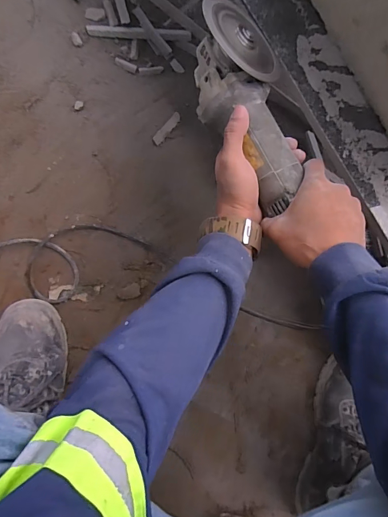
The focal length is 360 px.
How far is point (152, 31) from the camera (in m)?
0.645
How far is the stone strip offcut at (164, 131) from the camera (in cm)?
64.6
